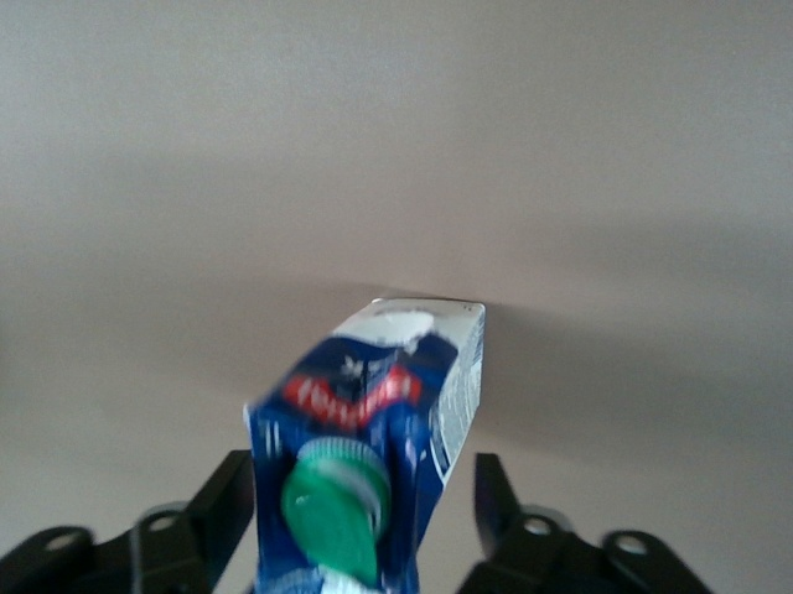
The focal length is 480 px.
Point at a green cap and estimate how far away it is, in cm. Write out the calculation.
Position in the image: (337, 488)
Edges: (323, 565), (348, 439)
Size in the image = √((348 - 323)² + (565 - 439)²) = 128 px
Real size ≈ 3.4 cm
Distance from the camera = focal length · real size / size in the image = 480 · 3.4 / 128 = 12.8 cm
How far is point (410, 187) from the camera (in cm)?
29.2
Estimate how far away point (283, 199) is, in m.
0.312
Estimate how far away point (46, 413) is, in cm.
42.2
